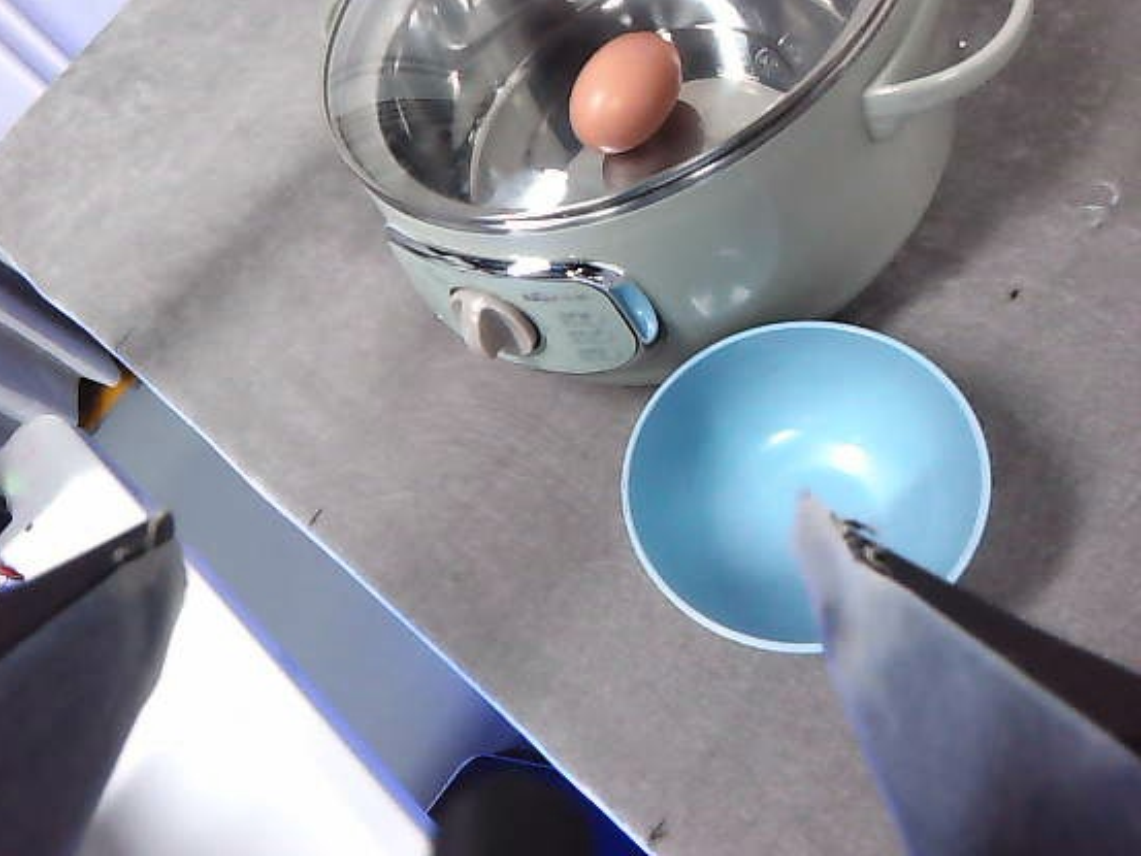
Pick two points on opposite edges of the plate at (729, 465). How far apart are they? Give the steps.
Physical size: about 12.1 cm
Edges: (643, 564), (962, 395)
Size in the image = sqrt((962 - 643)^2 + (564 - 395)^2) = 361 px
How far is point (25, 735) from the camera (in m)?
0.09
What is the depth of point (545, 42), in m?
0.45
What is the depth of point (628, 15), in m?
0.45
